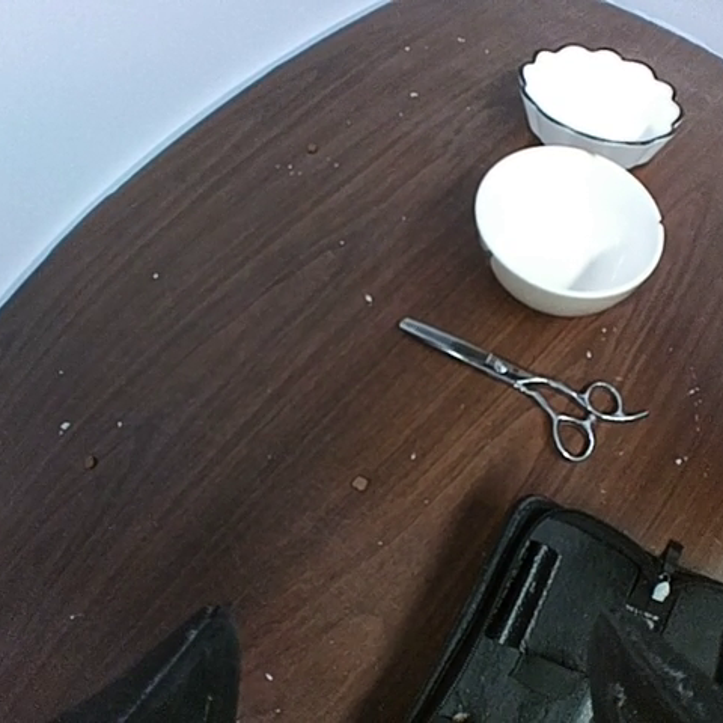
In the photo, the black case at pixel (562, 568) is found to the right of the gripper.
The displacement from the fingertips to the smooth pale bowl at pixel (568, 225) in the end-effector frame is one hundred seven millimetres right, forty-six millimetres up and two hundred eighty-four millimetres forward.
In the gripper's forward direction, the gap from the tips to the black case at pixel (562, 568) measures one hundred eighteen millimetres.
